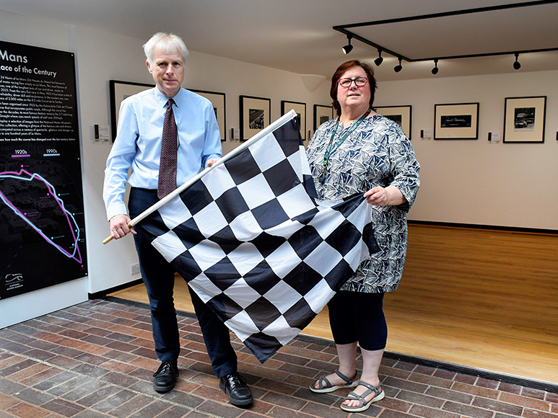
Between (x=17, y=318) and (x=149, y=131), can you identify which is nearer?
(x=149, y=131)

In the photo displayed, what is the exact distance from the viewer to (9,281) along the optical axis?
364 cm

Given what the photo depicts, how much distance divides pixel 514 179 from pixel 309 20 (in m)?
4.97

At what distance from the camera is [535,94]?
7349 mm

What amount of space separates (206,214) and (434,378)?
5.05 feet

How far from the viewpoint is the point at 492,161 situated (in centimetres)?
772

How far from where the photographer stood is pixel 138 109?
2.45m

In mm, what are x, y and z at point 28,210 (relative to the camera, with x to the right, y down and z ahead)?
(-1839, 8, 3730)

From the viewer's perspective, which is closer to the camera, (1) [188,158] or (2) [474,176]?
(1) [188,158]

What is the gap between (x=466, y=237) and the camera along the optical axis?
7225 millimetres

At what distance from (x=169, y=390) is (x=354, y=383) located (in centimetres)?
95

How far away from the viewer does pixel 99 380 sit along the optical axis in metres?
2.76

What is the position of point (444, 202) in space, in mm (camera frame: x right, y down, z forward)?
(2675, -111, 8132)

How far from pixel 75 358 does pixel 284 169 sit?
1.83 meters

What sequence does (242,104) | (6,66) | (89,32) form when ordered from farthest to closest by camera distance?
1. (242,104)
2. (89,32)
3. (6,66)

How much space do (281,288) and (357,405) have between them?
0.69 m

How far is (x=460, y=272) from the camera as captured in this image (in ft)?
17.4

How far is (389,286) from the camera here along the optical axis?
2.34 metres

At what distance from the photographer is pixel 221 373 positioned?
2.58 meters

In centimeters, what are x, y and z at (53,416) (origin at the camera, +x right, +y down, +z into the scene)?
(-106, 98, 239)

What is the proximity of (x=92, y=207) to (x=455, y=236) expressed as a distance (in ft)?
16.8

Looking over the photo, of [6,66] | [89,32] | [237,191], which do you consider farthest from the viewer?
[89,32]

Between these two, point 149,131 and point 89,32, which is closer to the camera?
point 149,131
